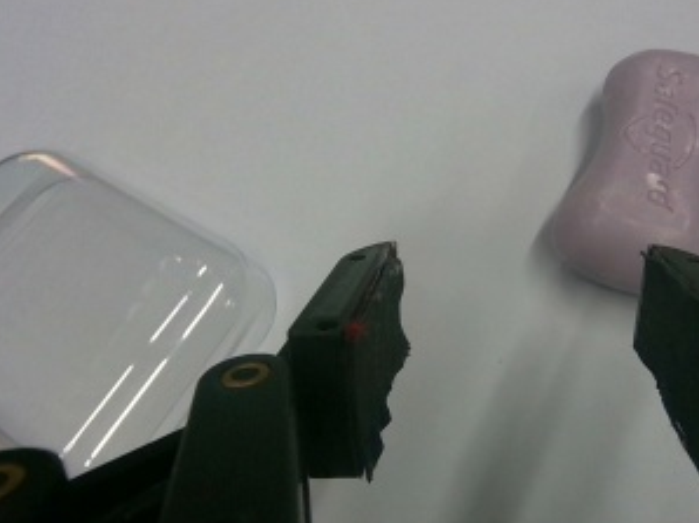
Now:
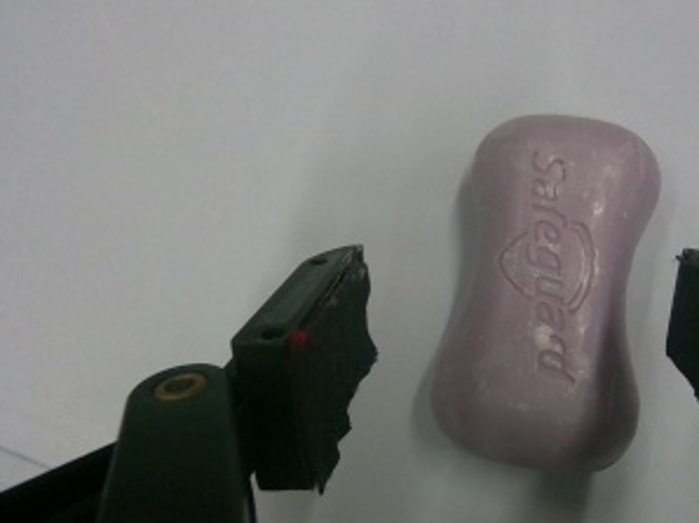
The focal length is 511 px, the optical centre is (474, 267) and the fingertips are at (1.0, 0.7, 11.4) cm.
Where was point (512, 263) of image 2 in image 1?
[634, 133]
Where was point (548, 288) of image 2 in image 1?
[660, 151]
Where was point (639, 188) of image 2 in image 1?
out of view
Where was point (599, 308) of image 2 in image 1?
[696, 172]
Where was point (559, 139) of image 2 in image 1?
[678, 60]
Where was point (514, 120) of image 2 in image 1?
[641, 51]
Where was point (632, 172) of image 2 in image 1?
out of view
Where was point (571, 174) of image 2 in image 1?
[685, 82]
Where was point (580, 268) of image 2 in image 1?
[685, 142]
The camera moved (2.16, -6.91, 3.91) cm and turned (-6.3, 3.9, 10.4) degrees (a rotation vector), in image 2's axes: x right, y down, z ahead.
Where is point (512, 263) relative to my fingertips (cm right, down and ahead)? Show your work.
Match in image 1: (634, 133)
Lens distortion: small
Corrected for the turn = (634, 133) rotated by (6.3, -3.9, -10.4) degrees = (570, 50)
Shift in y = 50 - 263 = -213 px
Pixels from centre = 50 - 267 = -217 px
Depth = (focal length × move down - pixels from centre × move ahead) / shift = (511 × (-6.91) - (-217) × 3.91) / (-213) = (-3531.01 - (-848.47)) / (-213) = -2682.54 / (-213) = 12.6 cm
Right of the camera = (x - centre x) × depth / focal length = (512 - 474) × 12.6 / 511 = 0.9 cm
Down from the camera = (y - centre y) × depth / focal length = (263 - 267) × 12.6 / 511 = -0.1 cm
From the fingertips = (right, down, depth) - fingertips = (0.9, -0.1, 12.6) - (1.0, 0.7, 11.4) = (-0.1, -0.8, 1.2) cm
Would the fingertips close on that exact spot? maybe
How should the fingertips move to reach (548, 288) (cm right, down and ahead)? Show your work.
Match in image 1: (660, 151)
Lens distortion: small
Corrected for the turn = (660, 151) rotated by (6.3, -3.9, -10.4) degrees = (598, 64)
Shift in y = 64 - 288 = -224 px
Pixels from centre = 64 - 267 = -203 px
Depth = (focal length × move down - pixels from centre × move ahead) / shift = (511 × (-6.91) - (-203) × 3.91) / (-224) = (-3531.01 - (-793.73)) / (-224) = -2737.28 / (-224) = 12.2 cm
Right of the camera = (x - centre x) × depth / focal length = (548 - 474) × 12.2 / 511 = 1.8 cm
Down from the camera = (y - centre y) × depth / focal length = (288 - 267) × 12.2 / 511 = 0.5 cm
From the fingertips = (right, down, depth) - fingertips = (1.8, 0.5, 12.2) - (1.0, 0.7, 11.4) = (0.8, -0.2, 0.8) cm
Would the fingertips close on that exact spot? maybe
